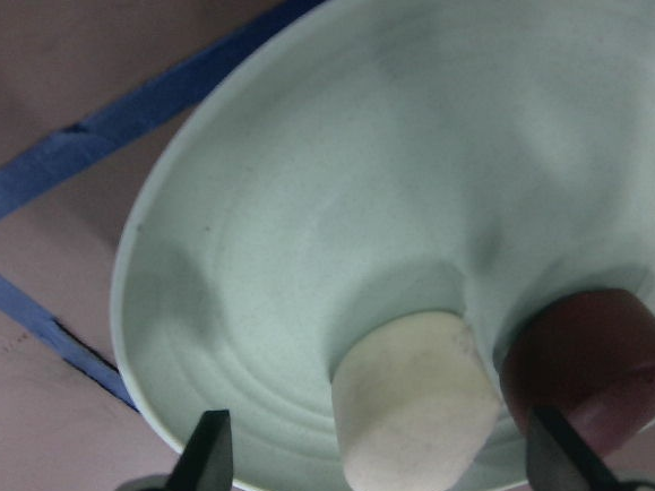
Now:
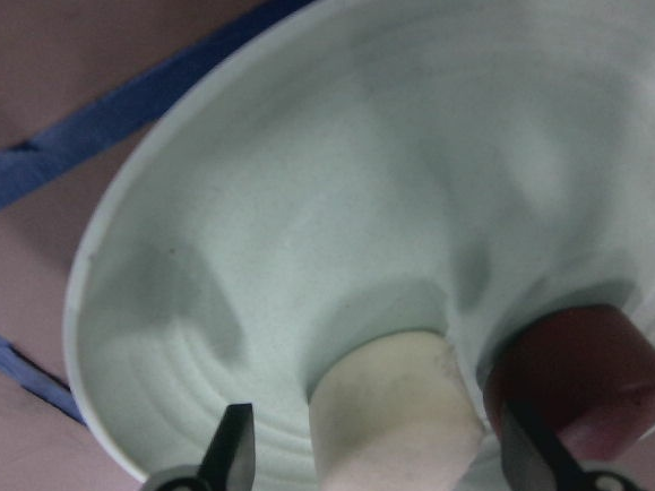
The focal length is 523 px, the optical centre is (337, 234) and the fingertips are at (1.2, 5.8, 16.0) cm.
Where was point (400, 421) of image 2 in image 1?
[420, 393]
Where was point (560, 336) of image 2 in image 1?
[575, 318]
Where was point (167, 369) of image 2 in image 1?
[200, 344]
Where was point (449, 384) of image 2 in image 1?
[467, 359]
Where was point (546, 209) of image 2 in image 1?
[562, 193]
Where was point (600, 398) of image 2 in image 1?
[613, 377]
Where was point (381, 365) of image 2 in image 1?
[401, 343]
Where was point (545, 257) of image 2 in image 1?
[560, 240]
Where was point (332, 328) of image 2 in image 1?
[354, 307]
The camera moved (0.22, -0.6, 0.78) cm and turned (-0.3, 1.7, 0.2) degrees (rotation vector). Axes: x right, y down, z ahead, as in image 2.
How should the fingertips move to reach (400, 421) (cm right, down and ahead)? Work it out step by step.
Same point in image 1: (420, 393)
Lens distortion: small
Corrected for the turn = (420, 393) rotated by (0.3, -1.7, -0.2) degrees = (405, 389)
Shift in y = 389 − 421 = -32 px
Pixels from centre = 389 − 234 = 155 px
Depth = (focal length × move down − pixels from centre × move ahead) ÷ shift = (523 × (-0.6) − 155 × 0.78) ÷ (-32) = (-313.8 − 120.9) ÷ (-32) = -434.7 ÷ (-32) = 13.6 cm
Right of the camera = (x − centre x) × depth ÷ focal length = (400 − 337) × 13.6 ÷ 523 = 1.6 cm
Down from the camera = (y − centre y) × depth ÷ focal length = (421 − 234) × 13.6 ÷ 523 = 4.9 cm
From the fingertips = (right, down, depth) − fingertips = (1.6, 4.9, 13.6) − (1.2, 5.8, 16.0) = (0.4, -0.9, -2.4) cm
Between the fingers? maybe
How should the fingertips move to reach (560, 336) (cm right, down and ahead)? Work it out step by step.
Same point in image 1: (575, 318)
Lens distortion: small
Corrected for the turn = (575, 318) rotated by (0.3, -1.7, -0.2) degrees = (557, 313)
Shift in y = 313 − 336 = -23 px
Pixels from centre = 313 − 234 = 79 px
Depth = (focal length × move down − pixels from centre × move ahead) ÷ shift = (523 × (-0.6) − 79 × 0.78) ÷ (-23) = (-313.8 − 61.62) ÷ (-23) = -375.42 ÷ (-23) = 16.3 cm
Right of the camera = (x − centre x) × depth ÷ focal length = (560 − 337) × 16.3 ÷ 523 = 7.0 cm
Down from the camera = (y − centre y) × depth ÷ focal length = (336 − 234) × 16.3 ÷ 523 = 3.2 cm
From the fingertips = (right, down, depth) − fingertips = (7.0, 3.2, 16.3) − (1.2, 5.8, 16.0) = (5.8, -2.6, 0.3) cm
Between the fingers? no
